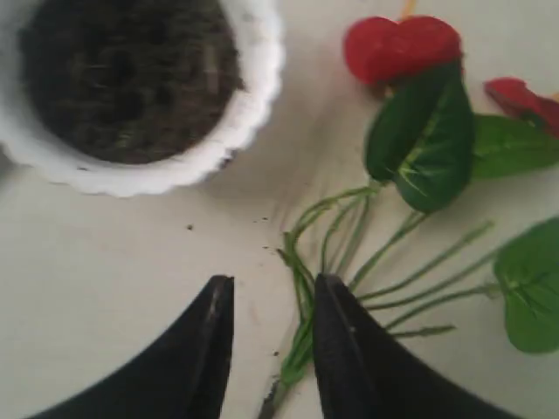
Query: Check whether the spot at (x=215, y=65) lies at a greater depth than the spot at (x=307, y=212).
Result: No.
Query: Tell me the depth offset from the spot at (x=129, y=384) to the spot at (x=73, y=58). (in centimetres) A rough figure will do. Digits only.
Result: 13
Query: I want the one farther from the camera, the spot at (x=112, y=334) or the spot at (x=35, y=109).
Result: spot at (x=112, y=334)
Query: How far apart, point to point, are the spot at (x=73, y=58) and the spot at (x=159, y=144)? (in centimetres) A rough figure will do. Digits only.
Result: 5
